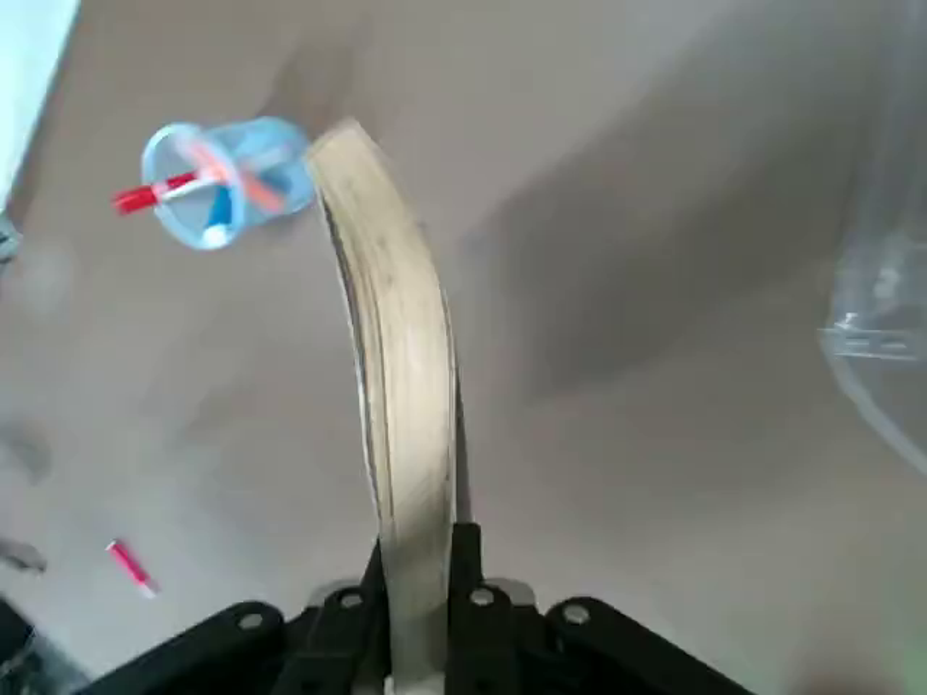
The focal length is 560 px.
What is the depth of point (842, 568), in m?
0.46
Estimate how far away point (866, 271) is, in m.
0.35
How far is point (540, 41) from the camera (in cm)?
36.5
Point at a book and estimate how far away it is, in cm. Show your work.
Position in the image: (391, 391)
Endpoints: (360, 411), (458, 396)
Size in the image = sqrt((458 - 360)^2 + (411 - 396)^2) = 99 px
Actual size: about 2.3 cm
Depth = focal length * actual size / size in the image = 560 * 2.3 / 99 = 13.0 cm
